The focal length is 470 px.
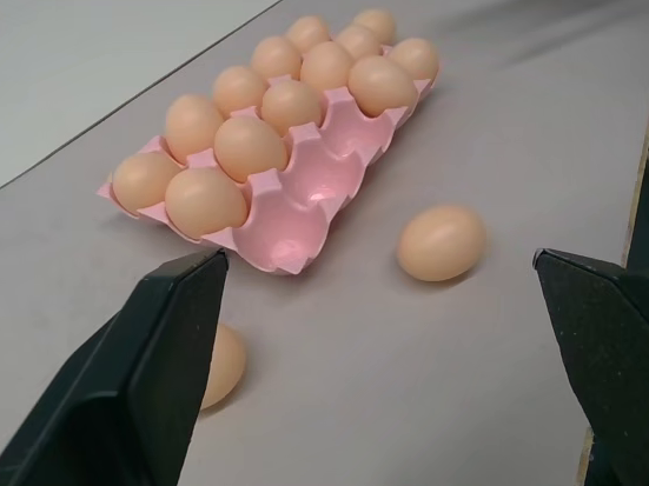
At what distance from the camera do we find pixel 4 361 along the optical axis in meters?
0.226

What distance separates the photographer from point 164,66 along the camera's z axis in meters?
0.417

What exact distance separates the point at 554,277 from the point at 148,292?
7.9 centimetres

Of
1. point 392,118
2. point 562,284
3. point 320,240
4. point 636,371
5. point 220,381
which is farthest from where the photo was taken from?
point 392,118

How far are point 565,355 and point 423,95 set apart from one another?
285 millimetres

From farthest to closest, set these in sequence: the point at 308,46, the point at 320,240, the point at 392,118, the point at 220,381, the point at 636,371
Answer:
1. the point at 308,46
2. the point at 392,118
3. the point at 320,240
4. the point at 220,381
5. the point at 636,371

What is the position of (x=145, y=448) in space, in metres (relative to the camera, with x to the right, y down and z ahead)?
(-0.025, 0.029, 0.064)

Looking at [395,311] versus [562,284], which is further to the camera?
[395,311]

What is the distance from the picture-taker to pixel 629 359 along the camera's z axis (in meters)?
0.071

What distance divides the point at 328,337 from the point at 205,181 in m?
0.102

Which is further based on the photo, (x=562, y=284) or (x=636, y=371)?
(x=562, y=284)

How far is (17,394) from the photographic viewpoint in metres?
0.214

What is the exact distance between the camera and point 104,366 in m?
0.062

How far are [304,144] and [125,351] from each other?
0.738ft

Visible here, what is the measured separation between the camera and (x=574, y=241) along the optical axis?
25.2 centimetres

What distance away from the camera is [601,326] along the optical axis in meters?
0.078

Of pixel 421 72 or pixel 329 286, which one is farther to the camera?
pixel 421 72

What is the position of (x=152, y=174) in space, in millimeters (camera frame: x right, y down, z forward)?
(-94, -37, 255)

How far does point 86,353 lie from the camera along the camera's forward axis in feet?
0.213

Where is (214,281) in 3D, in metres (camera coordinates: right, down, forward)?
(-0.022, 0.008, 0.093)

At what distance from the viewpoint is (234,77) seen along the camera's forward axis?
304 millimetres

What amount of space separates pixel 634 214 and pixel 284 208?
20.5cm
